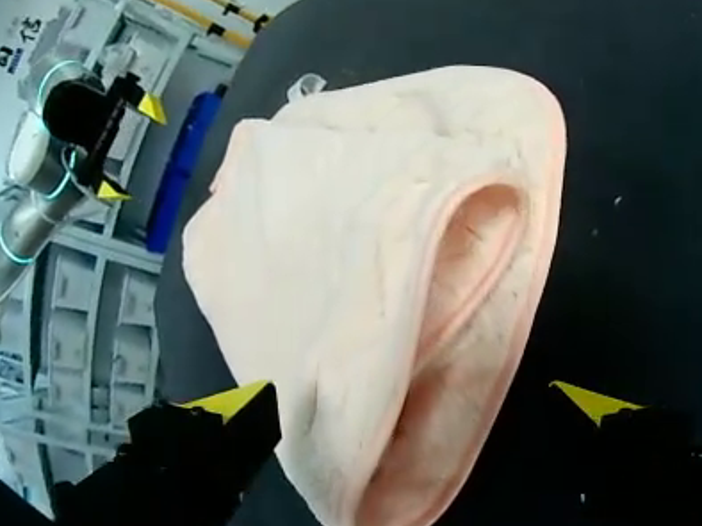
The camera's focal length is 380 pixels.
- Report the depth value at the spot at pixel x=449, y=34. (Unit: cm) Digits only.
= 20.9
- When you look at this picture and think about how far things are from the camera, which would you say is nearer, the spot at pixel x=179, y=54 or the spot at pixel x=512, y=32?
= spot at pixel x=512, y=32
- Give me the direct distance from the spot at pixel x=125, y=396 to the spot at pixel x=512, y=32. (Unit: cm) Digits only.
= 233.9
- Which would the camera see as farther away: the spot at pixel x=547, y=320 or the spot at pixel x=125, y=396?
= spot at pixel x=125, y=396
